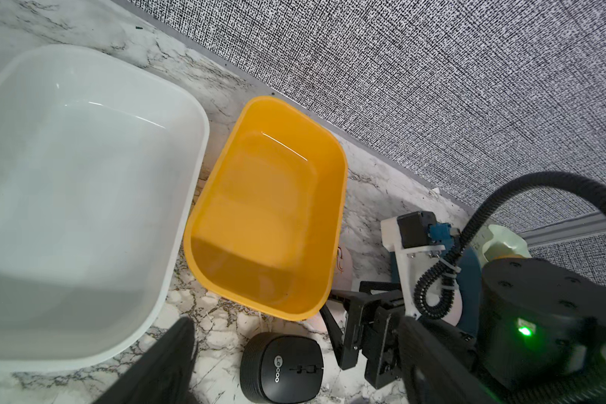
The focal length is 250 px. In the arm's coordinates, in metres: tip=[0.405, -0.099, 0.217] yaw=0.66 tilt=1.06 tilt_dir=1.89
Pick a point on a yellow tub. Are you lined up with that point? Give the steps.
Yellow tub: pixel (262, 229)
Going straight down, the gripper lands at: (188, 330)
Offset right in the picture ≈ 0.071 m
Offset up in the picture ≈ 0.106 m
Picture right, in the arm's axes = (cos(yaw), sin(yaw)) = (cos(0.66), sin(0.66)) = (0.790, 0.613)
Picture up, in the arm's axes = (-sin(yaw), cos(yaw)) = (-0.613, 0.790)
Move = offset right × picture right + offset up × picture up = 0.071 × (0.790, 0.613) + 0.106 × (-0.613, 0.790) = (-0.009, 0.127) m
Target = tip + move = (0.405, -0.099) + (-0.009, 0.127) = (0.396, 0.028) m
Distance to move = √((-0.009)² + 0.127²) = 0.127 m
Lined up (within 0.02 m)? 0.127 ≥ 0.02, so no
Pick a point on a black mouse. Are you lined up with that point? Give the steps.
Black mouse: pixel (282, 367)
Going straight down, the gripper lands at: (188, 330)
Offset right in the picture ≈ 0.088 m
Offset up in the picture ≈ -0.030 m
Picture right, in the arm's axes = (cos(yaw), sin(yaw)) = (cos(0.66), sin(0.66)) = (0.790, 0.613)
Picture up, in the arm's axes = (-sin(yaw), cos(yaw)) = (-0.613, 0.790)
Move = offset right × picture right + offset up × picture up = 0.088 × (0.790, 0.613) + (-0.030) × (-0.613, 0.790) = (0.088, 0.030) m
Target = tip + move = (0.405, -0.099) + (0.088, 0.030) = (0.493, -0.069) m
Distance to move = √(0.088² + 0.030²) = 0.093 m
Lined up (within 0.02 m)? 0.093 ≥ 0.02, so no
